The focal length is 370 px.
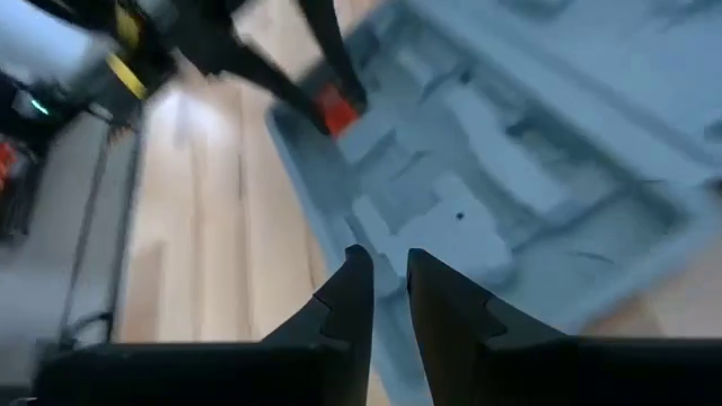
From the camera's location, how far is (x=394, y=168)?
0.191 metres

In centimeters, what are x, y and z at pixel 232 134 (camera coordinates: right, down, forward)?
(-10.3, -5.8, 30.1)

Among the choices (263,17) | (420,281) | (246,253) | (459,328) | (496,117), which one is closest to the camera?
(459,328)

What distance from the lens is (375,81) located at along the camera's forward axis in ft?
0.733

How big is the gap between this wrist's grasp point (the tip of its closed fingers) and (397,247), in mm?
61

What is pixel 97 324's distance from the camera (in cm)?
29.0

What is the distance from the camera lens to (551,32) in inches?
6.86

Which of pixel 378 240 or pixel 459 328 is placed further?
pixel 378 240

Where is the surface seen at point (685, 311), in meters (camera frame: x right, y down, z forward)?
(0.107, 0.035, 0.118)

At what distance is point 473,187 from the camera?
0.165 meters

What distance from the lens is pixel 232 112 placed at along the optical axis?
12.43 inches

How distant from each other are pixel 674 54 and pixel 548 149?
0.057 m

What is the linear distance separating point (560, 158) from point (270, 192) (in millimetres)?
174

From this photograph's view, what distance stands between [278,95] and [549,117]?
138 mm

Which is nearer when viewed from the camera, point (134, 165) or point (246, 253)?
point (246, 253)

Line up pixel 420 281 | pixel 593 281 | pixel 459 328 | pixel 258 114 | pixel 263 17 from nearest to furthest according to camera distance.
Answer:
pixel 459 328 → pixel 420 281 → pixel 593 281 → pixel 258 114 → pixel 263 17

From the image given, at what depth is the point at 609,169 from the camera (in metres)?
0.140

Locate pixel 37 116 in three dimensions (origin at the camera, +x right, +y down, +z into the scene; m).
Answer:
(-0.463, -0.127, 0.523)

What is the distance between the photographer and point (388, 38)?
230mm

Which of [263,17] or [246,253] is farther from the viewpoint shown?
[263,17]

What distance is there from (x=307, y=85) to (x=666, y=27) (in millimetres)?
169

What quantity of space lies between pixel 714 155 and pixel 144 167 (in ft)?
1.347

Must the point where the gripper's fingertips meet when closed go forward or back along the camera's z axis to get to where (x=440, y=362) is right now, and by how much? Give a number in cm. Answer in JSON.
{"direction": "back", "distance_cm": 3.3}

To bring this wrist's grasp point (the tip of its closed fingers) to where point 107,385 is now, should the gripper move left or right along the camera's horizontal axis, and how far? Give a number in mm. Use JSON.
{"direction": "left", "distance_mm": 35}

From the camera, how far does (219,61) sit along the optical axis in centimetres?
18.7

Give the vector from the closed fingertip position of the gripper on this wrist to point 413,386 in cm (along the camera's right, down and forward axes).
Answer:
(1.0, 5.0, 2.9)

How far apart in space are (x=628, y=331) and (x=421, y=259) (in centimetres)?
8.6
